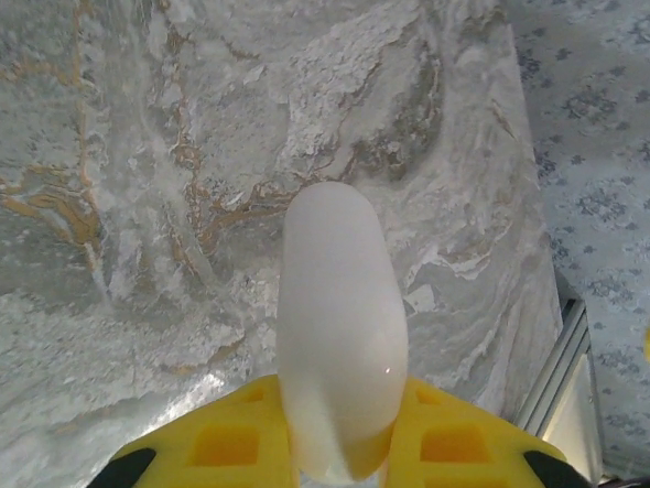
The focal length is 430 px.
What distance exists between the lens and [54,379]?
14.9 centimetres

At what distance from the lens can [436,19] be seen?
0.984ft

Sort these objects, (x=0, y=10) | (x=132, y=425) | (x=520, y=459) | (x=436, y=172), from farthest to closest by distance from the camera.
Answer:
(x=436, y=172) > (x=132, y=425) > (x=0, y=10) > (x=520, y=459)

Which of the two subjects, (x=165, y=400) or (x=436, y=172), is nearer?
(x=165, y=400)

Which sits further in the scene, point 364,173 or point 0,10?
point 364,173

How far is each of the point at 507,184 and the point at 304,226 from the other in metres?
0.35

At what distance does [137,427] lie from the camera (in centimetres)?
16.9

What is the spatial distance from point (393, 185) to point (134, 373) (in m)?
0.18

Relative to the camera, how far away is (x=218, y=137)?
18.8 centimetres

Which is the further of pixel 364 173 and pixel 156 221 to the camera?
pixel 364 173

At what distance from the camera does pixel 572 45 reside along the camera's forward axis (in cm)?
42.7

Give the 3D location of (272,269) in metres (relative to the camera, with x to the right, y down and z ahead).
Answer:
(-0.025, 0.012, 0.211)

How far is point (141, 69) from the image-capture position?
0.540 ft

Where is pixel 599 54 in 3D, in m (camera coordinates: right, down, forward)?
(0.270, -0.186, 0.416)

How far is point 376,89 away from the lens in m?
0.26

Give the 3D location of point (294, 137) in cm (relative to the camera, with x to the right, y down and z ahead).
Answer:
(-1.5, -5.4, 21.7)

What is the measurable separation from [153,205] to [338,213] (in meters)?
0.11

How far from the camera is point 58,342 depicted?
0.490 ft

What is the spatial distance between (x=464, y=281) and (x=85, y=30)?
0.29 meters

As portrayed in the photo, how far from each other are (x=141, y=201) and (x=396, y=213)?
0.520 ft

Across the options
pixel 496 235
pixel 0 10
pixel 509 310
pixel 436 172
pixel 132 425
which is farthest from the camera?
pixel 509 310

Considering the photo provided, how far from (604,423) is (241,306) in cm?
66.9

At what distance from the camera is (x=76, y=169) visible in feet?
0.50
